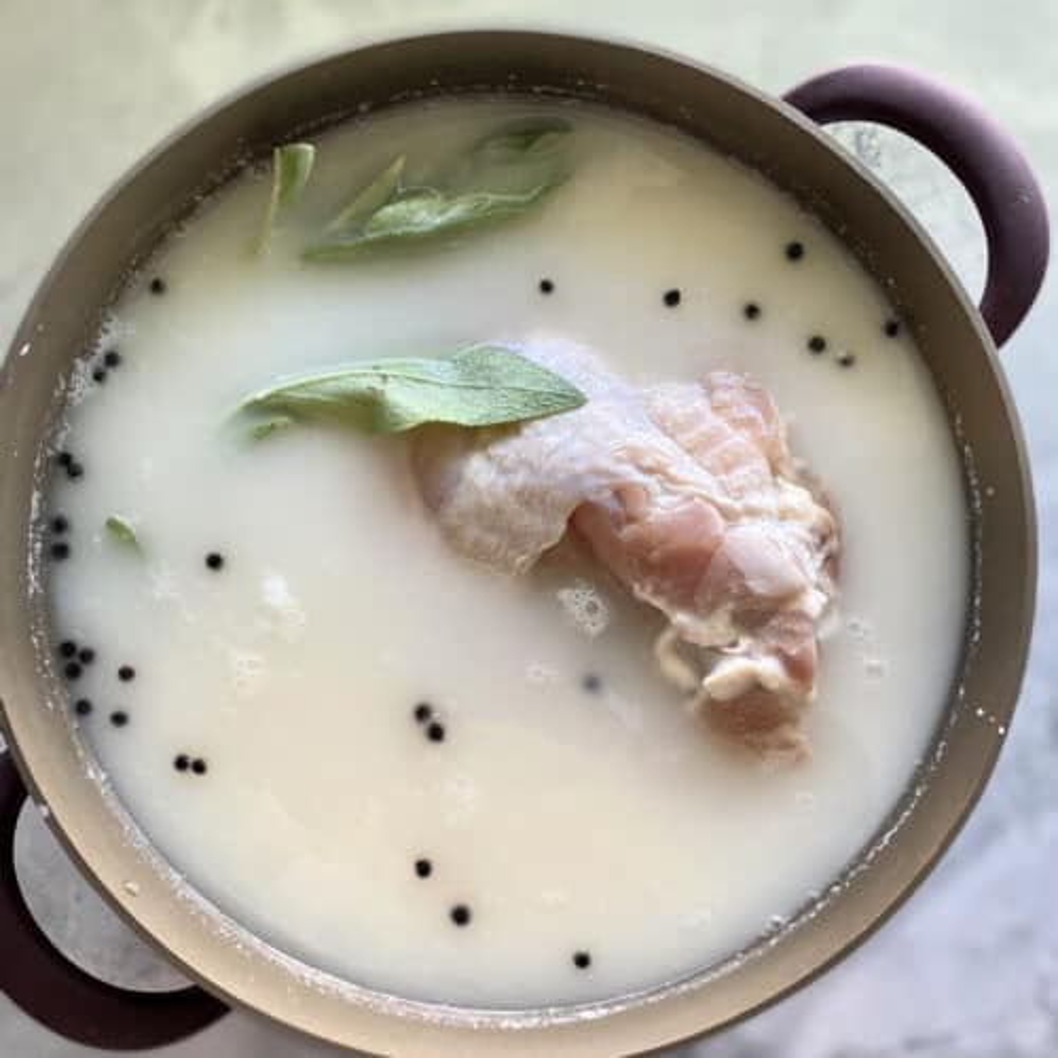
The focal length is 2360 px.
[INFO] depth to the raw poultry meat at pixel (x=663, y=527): 59.4 cm
